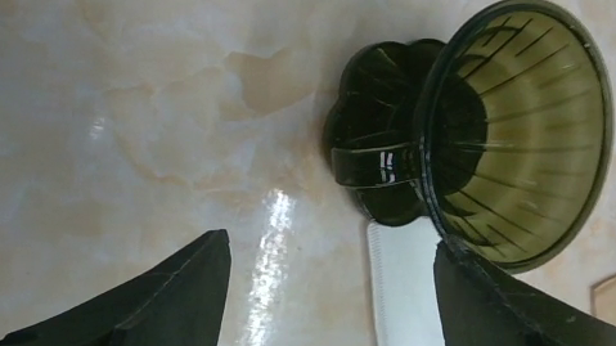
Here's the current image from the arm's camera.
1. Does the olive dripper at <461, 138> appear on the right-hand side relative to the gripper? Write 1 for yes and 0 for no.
1
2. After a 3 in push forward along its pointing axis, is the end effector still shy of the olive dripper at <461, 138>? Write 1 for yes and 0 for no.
1
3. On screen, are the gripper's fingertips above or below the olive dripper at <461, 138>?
below
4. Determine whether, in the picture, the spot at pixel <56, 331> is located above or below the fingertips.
below
